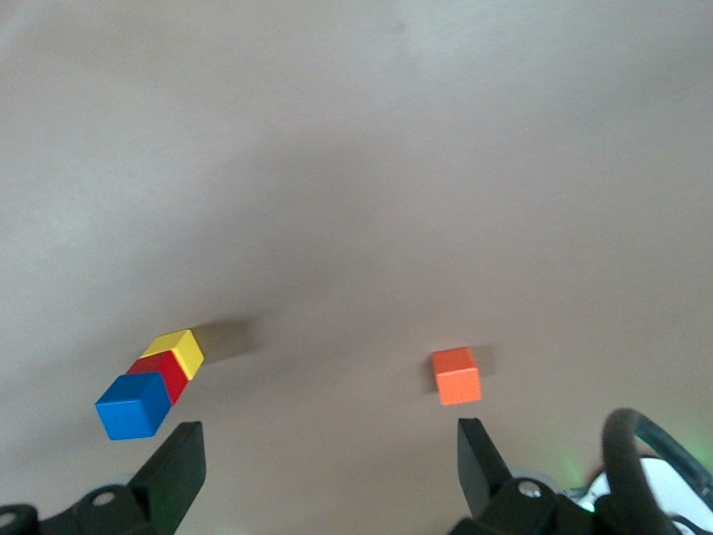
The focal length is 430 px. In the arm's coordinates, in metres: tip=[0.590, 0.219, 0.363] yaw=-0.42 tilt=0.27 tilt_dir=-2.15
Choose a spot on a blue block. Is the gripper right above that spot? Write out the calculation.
Blue block: at (135, 406)
Spot straight below the gripper: (359, 204)
Error right in the image ≈ -0.227 m
Error up in the image ≈ -0.175 m
Image right, in the arm's axes = (cos(yaw), sin(yaw)) = (cos(-0.42), sin(-0.42)) = (0.913, -0.408)
Image up, in the arm's axes = (-sin(yaw), cos(yaw)) = (0.408, 0.913)
Move = error right × image right + error up × image up = -0.227 × (0.913, -0.408) + (-0.175) × (0.408, 0.913) = (-0.279, -0.067) m
New position = tip + move = (0.590, 0.219) + (-0.279, -0.067) = (0.311, 0.152) m
Length of the move = √((-0.279)² + (-0.067)²) = 0.287 m
Lined up (within 0.02 m)? 0.287 ≥ 0.02, so no
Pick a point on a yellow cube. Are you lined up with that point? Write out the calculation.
Yellow cube: at (179, 342)
Spot straight below the gripper: (359, 204)
Error right in the image ≈ -0.225 m
Error up in the image ≈ -0.166 m
Image right, in the arm's axes = (cos(yaw), sin(yaw)) = (cos(-0.42), sin(-0.42)) = (0.913, -0.408)
Image up, in the arm's axes = (-sin(yaw), cos(yaw)) = (0.408, 0.913)
Move = error right × image right + error up × image up = -0.225 × (0.913, -0.408) + (-0.166) × (0.408, 0.913) = (-0.273, -0.060) m
New position = tip + move = (0.590, 0.219) + (-0.273, -0.060) = (0.317, 0.159) m
Length of the move = √((-0.273)² + (-0.060)²) = 0.280 m
Lined up (within 0.02 m)? 0.280 ≥ 0.02, so no
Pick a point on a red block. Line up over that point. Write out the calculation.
Red block: at (162, 362)
Spot straight below the gripper: (359, 204)
Error right in the image ≈ -0.228 m
Error up in the image ≈ -0.168 m
Image right, in the arm's axes = (cos(yaw), sin(yaw)) = (cos(-0.42), sin(-0.42)) = (0.913, -0.408)
Image up, in the arm's axes = (-sin(yaw), cos(yaw)) = (0.408, 0.913)
Move = error right × image right + error up × image up = -0.228 × (0.913, -0.408) + (-0.168) × (0.408, 0.913) = (-0.277, -0.060) m
New position = tip + move = (0.590, 0.219) + (-0.277, -0.060) = (0.313, 0.159) m
Length of the move = √((-0.277)² + (-0.060)²) = 0.283 m
Already lined up (within 0.02 m)? 0.283 ≥ 0.02, so no
